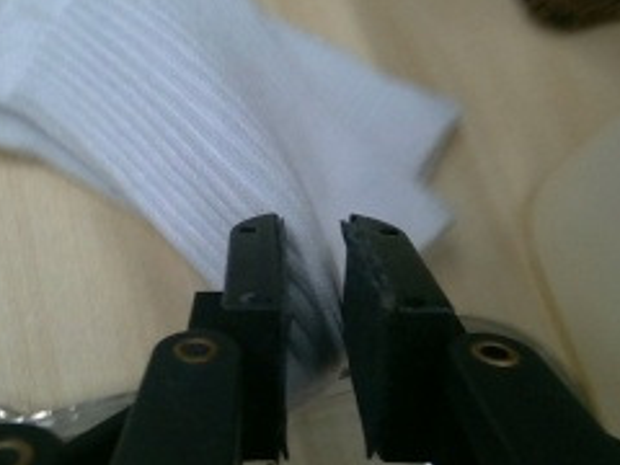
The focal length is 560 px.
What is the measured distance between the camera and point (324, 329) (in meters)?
0.109

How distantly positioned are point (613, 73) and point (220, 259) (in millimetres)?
135

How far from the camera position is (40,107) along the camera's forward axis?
12.7 cm

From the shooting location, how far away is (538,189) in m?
0.157

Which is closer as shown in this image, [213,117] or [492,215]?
[213,117]

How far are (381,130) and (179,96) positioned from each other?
5.6 cm

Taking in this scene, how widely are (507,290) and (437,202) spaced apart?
1.14 inches

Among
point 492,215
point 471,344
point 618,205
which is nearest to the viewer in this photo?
point 471,344

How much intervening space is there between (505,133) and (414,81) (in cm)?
2.9

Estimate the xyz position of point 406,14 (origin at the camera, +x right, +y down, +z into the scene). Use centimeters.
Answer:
(2.9, -6.6, 17.2)

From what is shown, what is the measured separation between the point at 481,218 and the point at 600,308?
0.037 m

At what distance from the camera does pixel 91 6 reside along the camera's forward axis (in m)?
0.139

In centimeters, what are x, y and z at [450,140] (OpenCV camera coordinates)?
(3.9, -2.6, 16.0)

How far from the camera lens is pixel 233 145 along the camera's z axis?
0.124 metres

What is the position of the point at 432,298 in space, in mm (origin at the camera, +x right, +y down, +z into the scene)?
(16, 9, 77)

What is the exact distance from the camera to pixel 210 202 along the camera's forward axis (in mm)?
122

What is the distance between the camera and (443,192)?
0.153 metres

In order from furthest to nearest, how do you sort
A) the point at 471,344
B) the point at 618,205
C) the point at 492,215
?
the point at 492,215 → the point at 618,205 → the point at 471,344

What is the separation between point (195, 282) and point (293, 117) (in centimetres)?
5.2

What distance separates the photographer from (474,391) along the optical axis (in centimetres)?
6.4

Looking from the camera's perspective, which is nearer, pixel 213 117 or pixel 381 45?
pixel 213 117

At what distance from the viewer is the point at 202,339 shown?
6.9 cm

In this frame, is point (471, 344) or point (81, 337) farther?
point (81, 337)
